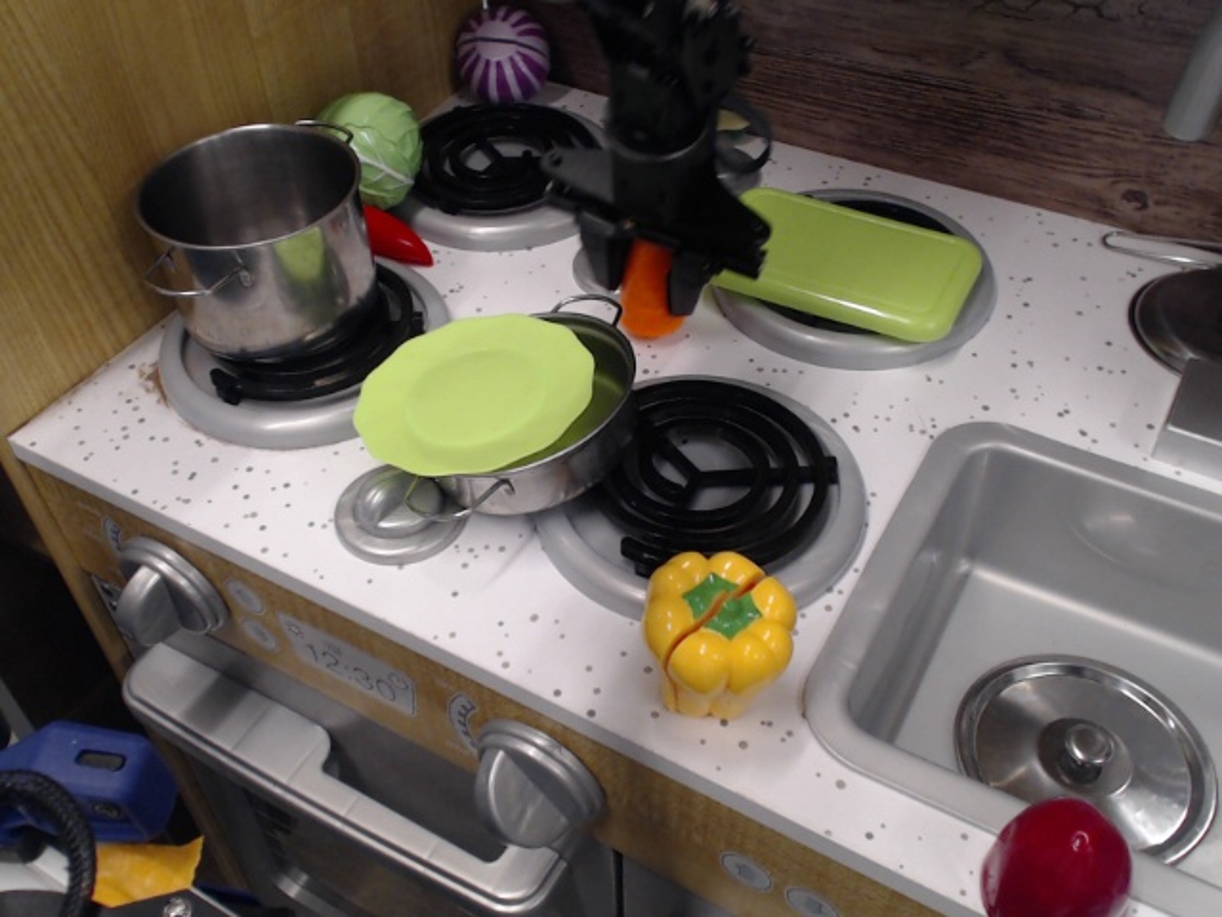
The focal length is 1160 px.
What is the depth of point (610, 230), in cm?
49.8
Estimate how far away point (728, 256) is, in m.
0.488
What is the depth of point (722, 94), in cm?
42.9
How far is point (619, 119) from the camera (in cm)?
43.9
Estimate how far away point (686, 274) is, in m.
0.495
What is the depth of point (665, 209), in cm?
47.0
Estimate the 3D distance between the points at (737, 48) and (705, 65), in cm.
2.7
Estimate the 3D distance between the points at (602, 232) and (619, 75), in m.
0.088
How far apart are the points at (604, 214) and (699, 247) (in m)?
0.044
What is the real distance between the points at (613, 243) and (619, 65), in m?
0.106
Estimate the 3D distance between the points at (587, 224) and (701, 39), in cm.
12.5
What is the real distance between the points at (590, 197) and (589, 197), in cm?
0.1
